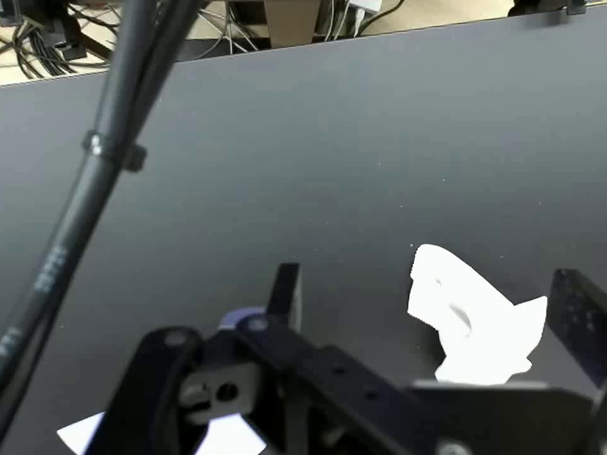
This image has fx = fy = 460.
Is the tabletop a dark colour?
Yes, it's dark grey.
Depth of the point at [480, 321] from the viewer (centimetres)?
45.2
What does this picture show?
A dark tabletop with crumpled white material on it, seen past blurry black gripper parts and a thick black cable, with more wires beyond the table's edge.
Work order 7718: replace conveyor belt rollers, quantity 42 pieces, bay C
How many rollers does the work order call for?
42 pieces
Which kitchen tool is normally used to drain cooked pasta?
A colander
